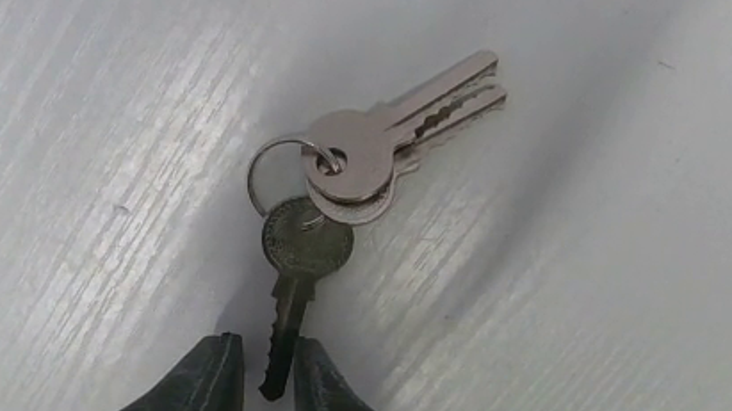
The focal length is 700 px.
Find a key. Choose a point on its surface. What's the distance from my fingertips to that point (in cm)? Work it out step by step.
Where the fingertips would meet: at (265, 347), depth ≈ 15.0 cm
Key: at (364, 139), depth ≈ 13.7 cm
Forward = object depth − fingertip depth = 13.7 − 15.0 = -1.3 cm
Right of the fingertips ≈ 2.0 cm
Down from the fingertips ≈ -4.2 cm
Distance = √(forward² + right² + down²) = √((-1.3)² + 2.0² + (-4.2)²) = 4.8 cm
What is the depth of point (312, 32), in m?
0.137
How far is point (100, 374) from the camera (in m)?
0.153
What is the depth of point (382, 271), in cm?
14.7
